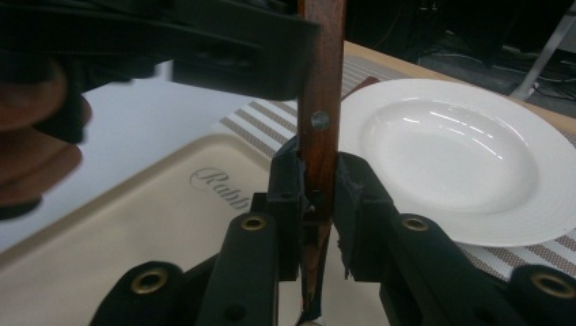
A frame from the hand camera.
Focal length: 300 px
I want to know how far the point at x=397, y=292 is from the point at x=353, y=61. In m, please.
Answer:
about 0.428 m
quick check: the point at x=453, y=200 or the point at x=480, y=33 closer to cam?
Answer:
the point at x=453, y=200
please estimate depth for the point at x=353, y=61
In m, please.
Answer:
about 0.448 m
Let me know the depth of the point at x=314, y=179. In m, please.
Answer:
about 0.088 m
